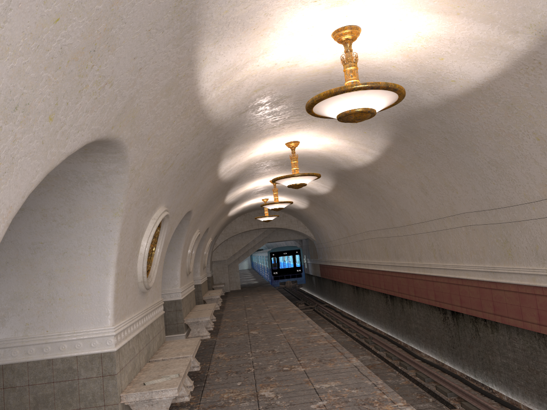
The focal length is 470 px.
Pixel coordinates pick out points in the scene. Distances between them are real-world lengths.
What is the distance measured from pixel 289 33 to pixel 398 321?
10.5m

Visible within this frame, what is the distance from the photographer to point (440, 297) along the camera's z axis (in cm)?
1007

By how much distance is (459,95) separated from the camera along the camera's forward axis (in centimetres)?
594

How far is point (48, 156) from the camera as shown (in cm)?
280

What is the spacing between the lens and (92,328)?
5.03m

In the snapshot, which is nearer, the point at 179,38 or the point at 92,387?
the point at 179,38

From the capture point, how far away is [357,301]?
17.8 metres

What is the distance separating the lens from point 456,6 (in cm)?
433

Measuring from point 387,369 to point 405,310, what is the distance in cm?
211

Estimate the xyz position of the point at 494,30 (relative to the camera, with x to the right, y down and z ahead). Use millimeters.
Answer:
(2117, -1673, 4530)

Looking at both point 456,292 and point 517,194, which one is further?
point 456,292

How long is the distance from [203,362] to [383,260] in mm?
7016

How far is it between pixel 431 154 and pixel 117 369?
5.79m

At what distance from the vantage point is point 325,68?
19.1ft

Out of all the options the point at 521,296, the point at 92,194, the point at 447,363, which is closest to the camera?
the point at 92,194

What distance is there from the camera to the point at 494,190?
7103 mm

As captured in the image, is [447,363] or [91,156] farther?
[447,363]

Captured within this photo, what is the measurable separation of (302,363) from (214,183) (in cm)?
417

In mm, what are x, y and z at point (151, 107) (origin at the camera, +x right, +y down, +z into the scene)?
(-1032, -825, 4007)

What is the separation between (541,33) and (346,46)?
69.9 inches

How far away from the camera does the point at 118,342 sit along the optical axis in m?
5.19

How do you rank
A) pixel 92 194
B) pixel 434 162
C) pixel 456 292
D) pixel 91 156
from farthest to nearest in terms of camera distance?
pixel 456 292
pixel 434 162
pixel 92 194
pixel 91 156

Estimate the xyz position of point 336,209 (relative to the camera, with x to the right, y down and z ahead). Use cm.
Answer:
(216, 15, 1614)
